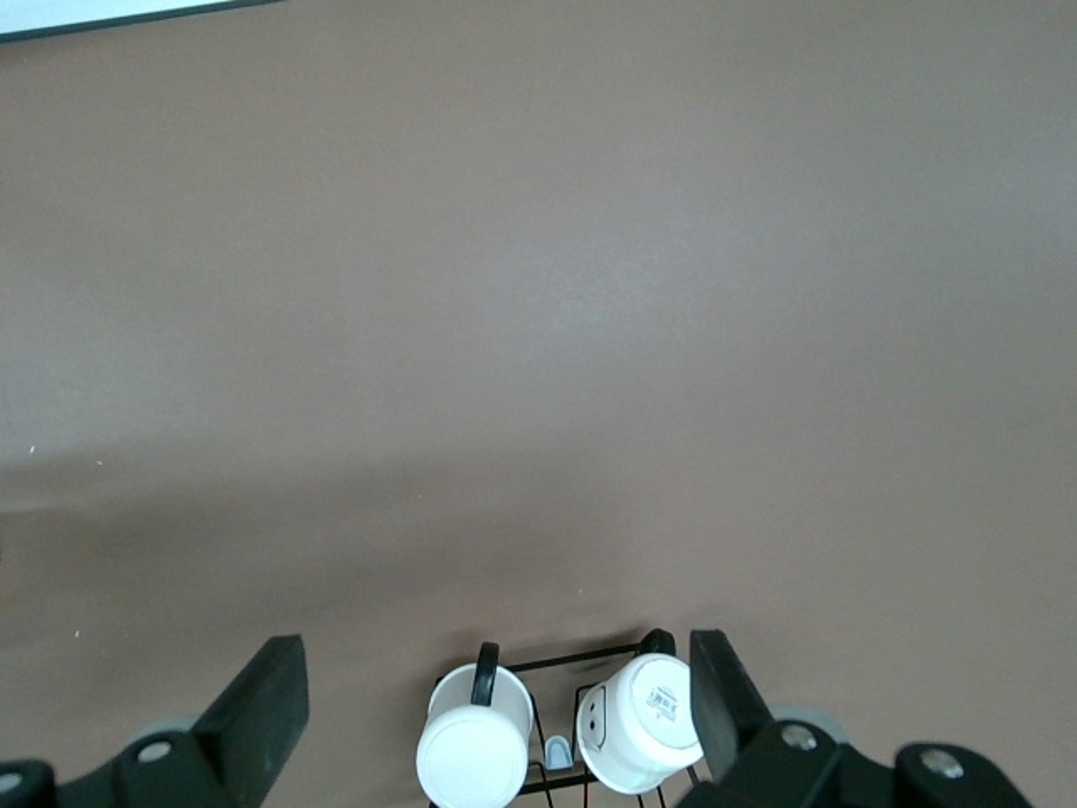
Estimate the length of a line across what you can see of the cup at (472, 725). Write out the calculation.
Physical size ≈ 8.6 cm
Edges: (428, 720), (530, 733)
Apparent size = sqrt((530 - 428)^2 + (733 - 720)^2) = 103 px
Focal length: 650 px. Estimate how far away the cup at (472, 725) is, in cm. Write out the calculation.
Distance = focal length * physical size / apparent size = 650 * 8.6 / 103 = 54.3 cm
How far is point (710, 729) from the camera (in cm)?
13.0
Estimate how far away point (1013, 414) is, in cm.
64.0
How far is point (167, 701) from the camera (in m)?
0.642
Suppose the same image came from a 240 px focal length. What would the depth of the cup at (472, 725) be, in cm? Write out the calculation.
Distance = focal length * physical size / apparent size = 240 * 8.6 / 103 = 20.0 cm
